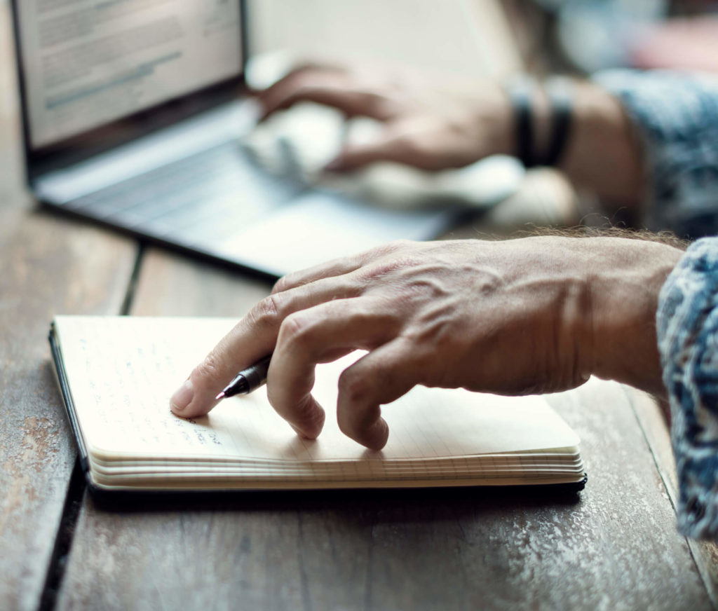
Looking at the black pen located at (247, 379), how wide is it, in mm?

Just about 9 mm.

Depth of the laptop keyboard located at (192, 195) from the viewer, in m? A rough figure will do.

The camera is 0.66 m from the laptop keyboard located at (192, 195).

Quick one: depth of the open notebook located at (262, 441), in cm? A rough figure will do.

Roughly 42 cm.

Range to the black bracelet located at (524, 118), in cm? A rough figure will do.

74 cm or so.

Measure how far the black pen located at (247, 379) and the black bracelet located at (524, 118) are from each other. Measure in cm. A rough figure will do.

Roughly 38 cm in a straight line.

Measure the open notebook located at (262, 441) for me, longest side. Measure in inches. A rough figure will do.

close to 8 in

